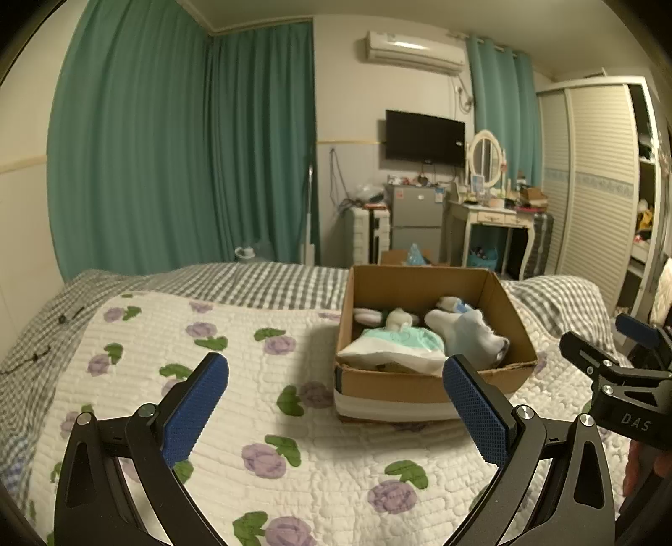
### What's the length of the vector from the point at [280, 258] to the bed stand green curtains seen at [177, 160]? Give it in metres. No need to be exact.
about 1.2 metres

### What's the length of the vector from the brown cardboard box seen at [433, 384] to the point at [283, 382]? Give it in metres. No need to be exact.
about 0.2 metres

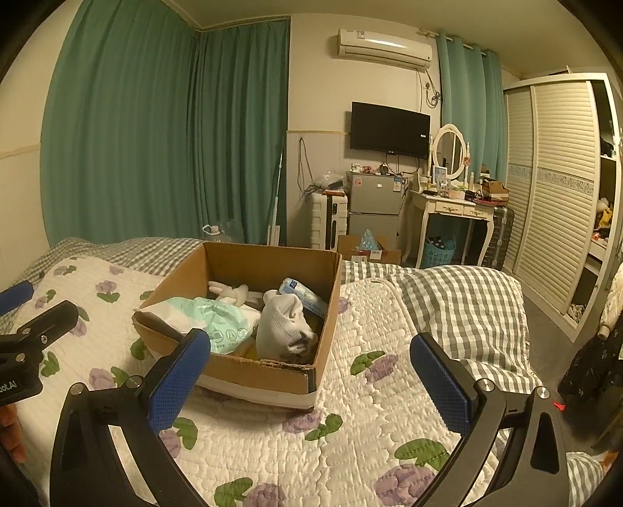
### What's the length of the vector from the brown cardboard box seen at [257, 373] to the grey checked blanket seen at [460, 296]? Give it in metres. No need to be exact.
about 0.3 metres

### What's the length of the vector from the white dressing table seen at [452, 211] to the pale plush toy seen at [234, 293]? Give it in metres. No need to be exact.
about 1.9 metres

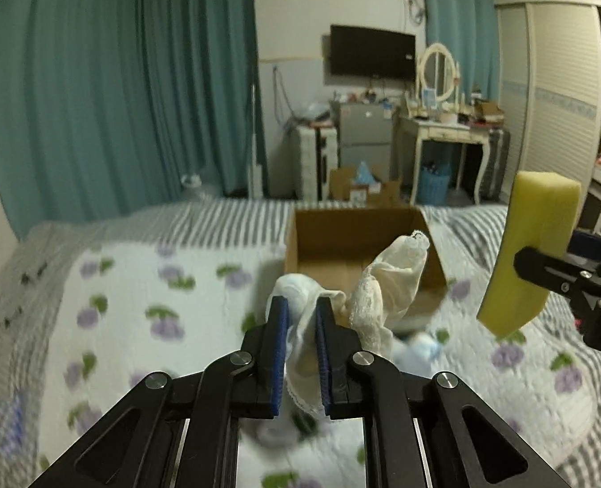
### What's the length of the vector from the point at [220, 297] to the open brown cardboard box seen at [359, 244]? Give it in metres. No need to be exact.
about 0.3 metres

### What's the length of the vector from the point at [227, 130] to the point at [136, 118]? Give it in metres. No need to be exact.
about 0.8 metres

